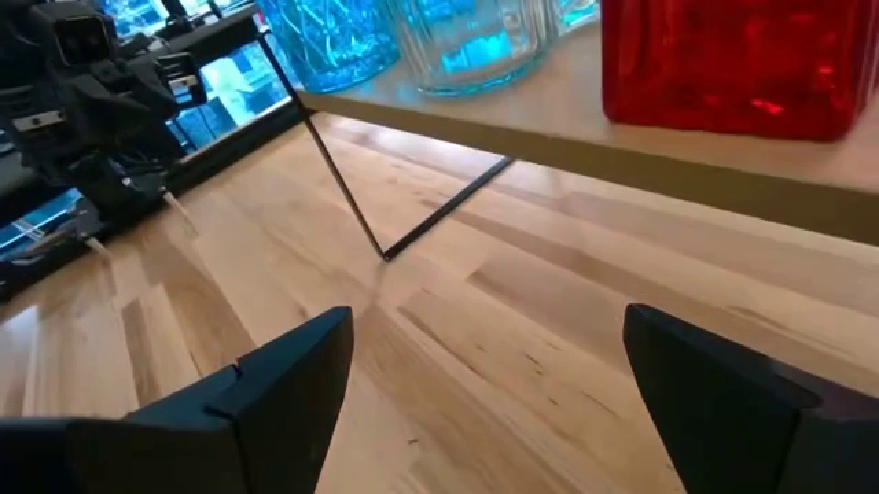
In the wrist cam, what up/down offset separates the end effector's pointing axis from the red vase @ (756, 67) (centimeters)?

5.8 up

How far should the end effector advance along its axis to be level with the blue vase @ (334, 36) (centimeters)? Leave out the unit.

14.6

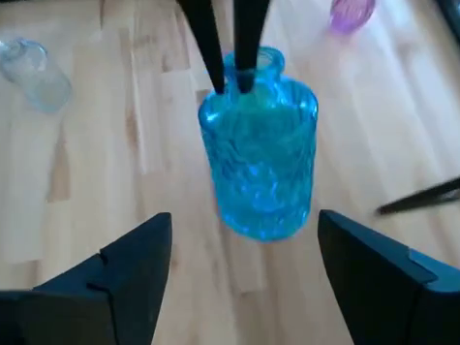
In the wrist cam, what up/down offset separates the end effector's pointing axis from the blue vase @ (259, 122) (centimeters)?

2.4 up

How far should the end effector advance along its axis to be level with the blue vase @ (259, 122) (centimeters)? Leave out the unit.

5.6

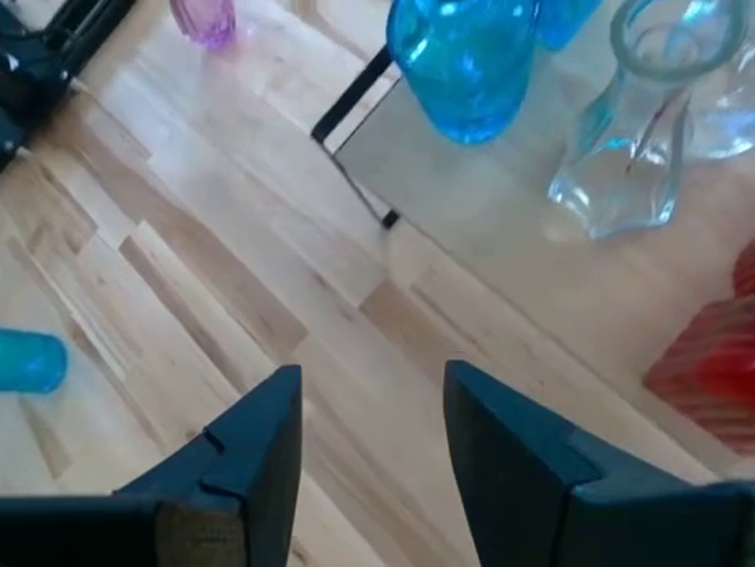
In the wrist cam, what up/down offset separates the end effector's pointing axis from the blue vase @ (461, 41) (centimeters)?

7.8 up

How far should the end effector advance along its axis to be level with the blue vase @ (461, 41) (centimeters)? Leave out the unit.

16.3

